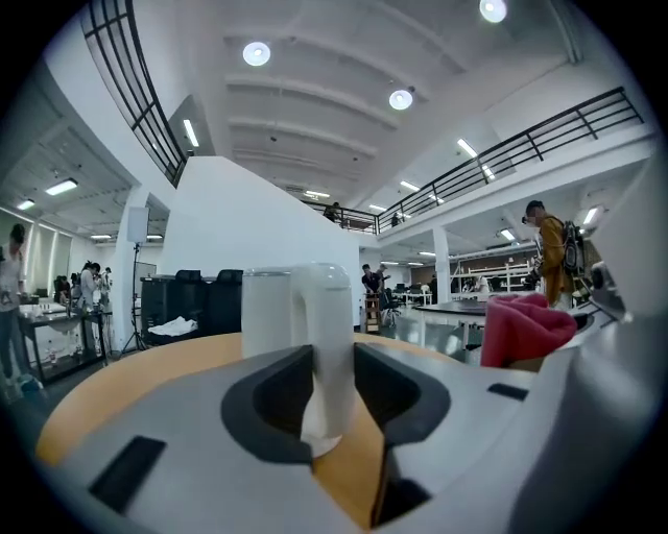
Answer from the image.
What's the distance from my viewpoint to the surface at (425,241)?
5026 millimetres
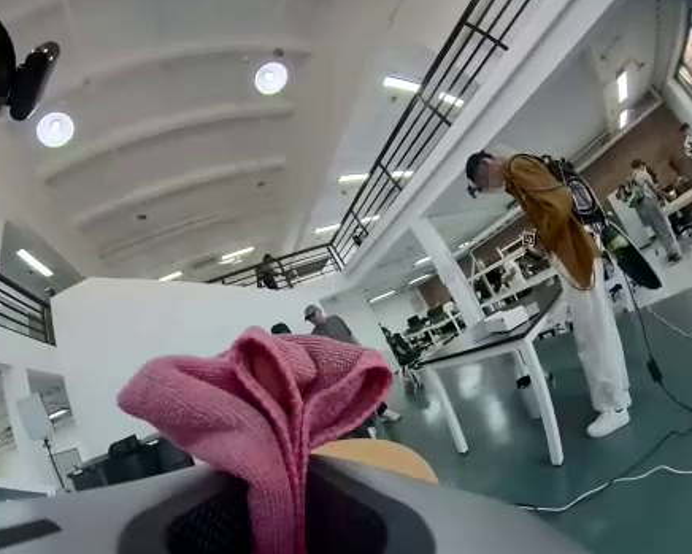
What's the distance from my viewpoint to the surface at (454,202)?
4505 millimetres
